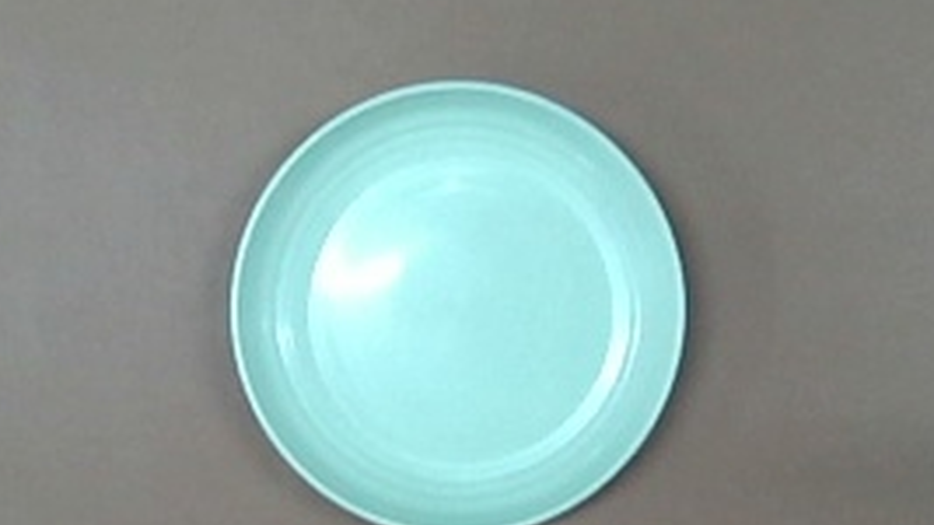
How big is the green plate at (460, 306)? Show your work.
True size ≈ 19.9 cm
Edge pixels: (298, 469), (617, 150)
Size in the image = √((617 - 298)² + (469 - 150)²) = 451 px
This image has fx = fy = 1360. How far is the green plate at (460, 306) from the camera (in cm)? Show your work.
Depth = focal length · true size / size in the image = 1360 · 19.9 / 451 = 60.0 cm
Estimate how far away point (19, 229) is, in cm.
62.6
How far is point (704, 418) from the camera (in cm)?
61.9
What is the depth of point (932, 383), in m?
0.614
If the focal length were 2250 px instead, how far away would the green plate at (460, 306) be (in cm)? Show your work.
Depth = focal length · true size / size in the image = 2250 · 19.9 / 451 = 99.3 cm
